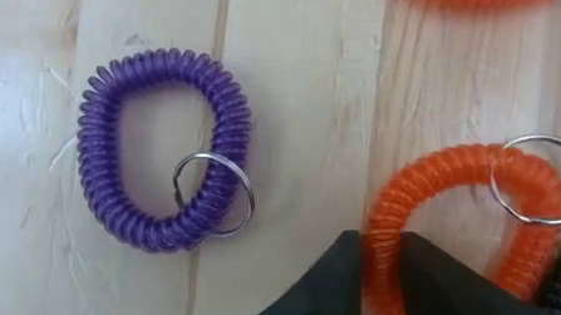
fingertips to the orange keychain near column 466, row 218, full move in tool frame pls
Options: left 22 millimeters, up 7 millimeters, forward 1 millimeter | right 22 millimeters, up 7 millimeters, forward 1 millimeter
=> right 22 millimeters, up 7 millimeters, forward 1 millimeter
